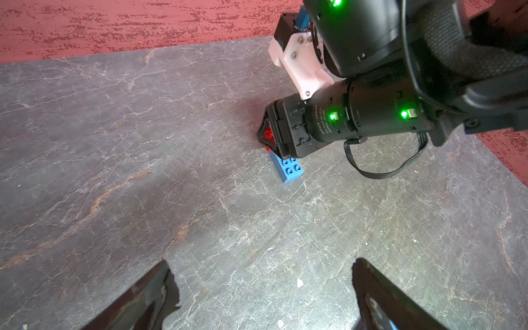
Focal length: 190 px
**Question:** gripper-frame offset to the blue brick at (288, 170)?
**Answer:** 0.042 metres right / 0.053 metres down / 0.195 metres forward

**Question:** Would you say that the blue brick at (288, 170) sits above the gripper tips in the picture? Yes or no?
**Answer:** Yes

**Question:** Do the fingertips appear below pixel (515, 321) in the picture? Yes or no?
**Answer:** No

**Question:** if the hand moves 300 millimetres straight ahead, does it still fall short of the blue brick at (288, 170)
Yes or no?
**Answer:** No

